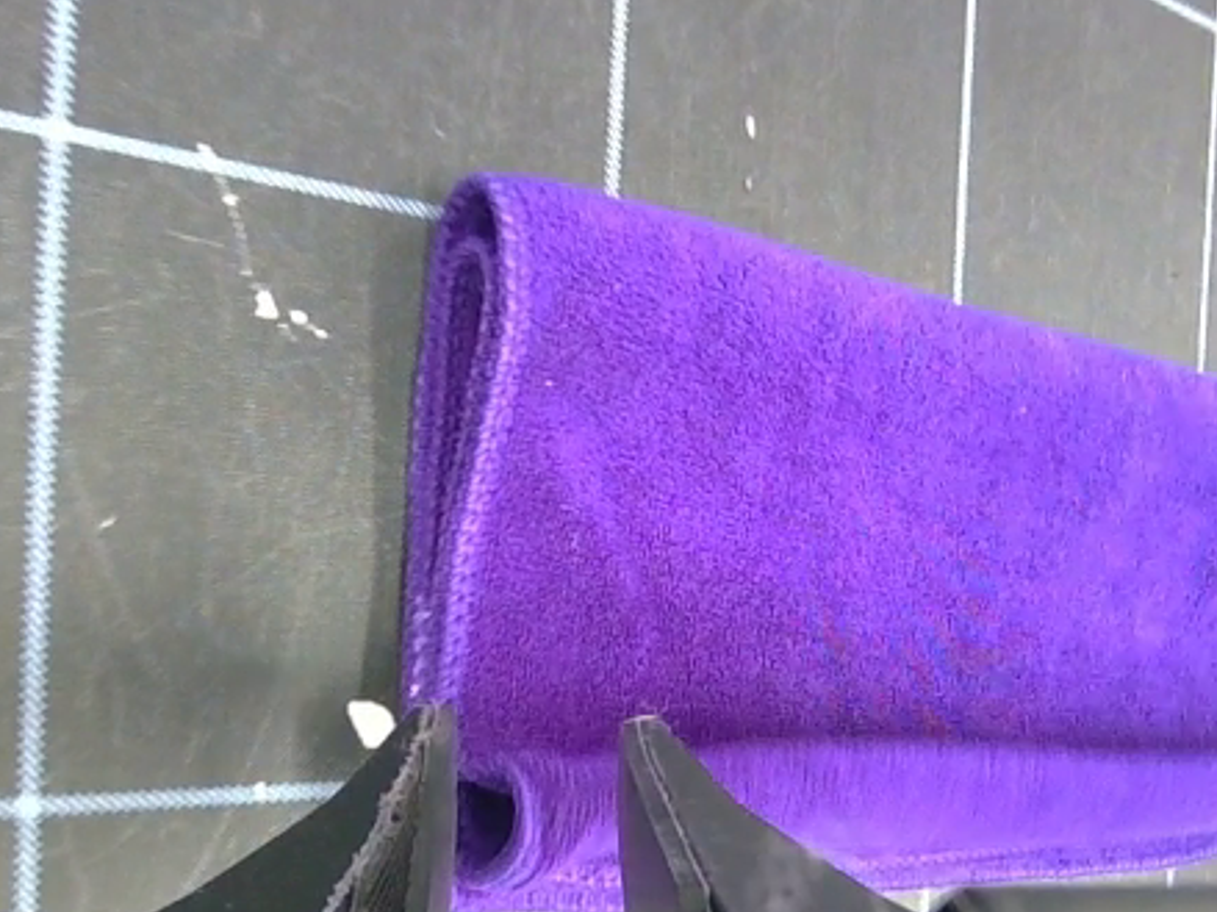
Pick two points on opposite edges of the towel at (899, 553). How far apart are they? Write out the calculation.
Real size ≈ 13.4 cm
Edge pixels: (899, 286), (899, 885)
Apparent size = 885 - 286 = 599 px
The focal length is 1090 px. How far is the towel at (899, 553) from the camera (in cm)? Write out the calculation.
Distance from the camera = focal length · real size / apparent size = 1090 · 13.4 / 599 = 24.4 cm
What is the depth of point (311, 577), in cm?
19.6
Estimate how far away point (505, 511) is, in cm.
19.4
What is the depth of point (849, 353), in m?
0.230
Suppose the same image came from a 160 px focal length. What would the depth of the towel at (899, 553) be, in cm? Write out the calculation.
Distance from the camera = focal length · real size / apparent size = 160 · 13.4 / 599 = 3.6 cm
